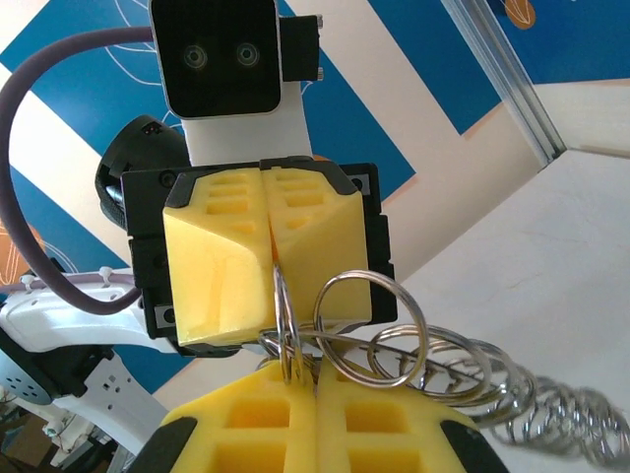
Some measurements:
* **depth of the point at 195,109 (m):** 0.141
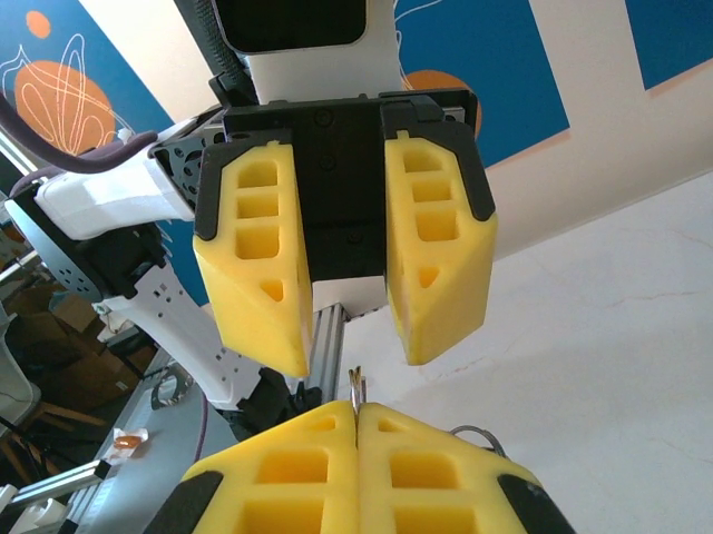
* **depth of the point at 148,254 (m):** 0.452
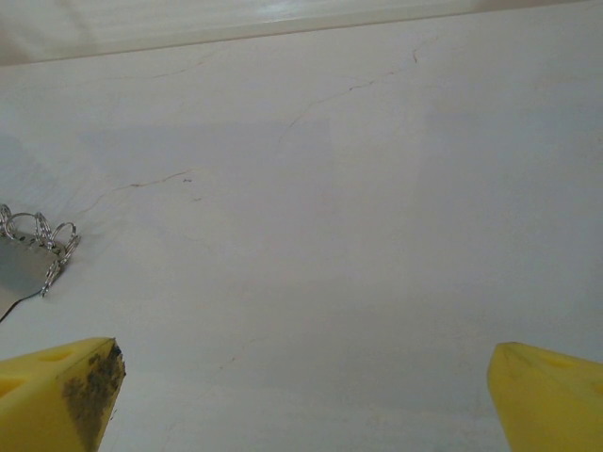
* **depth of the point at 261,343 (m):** 0.180
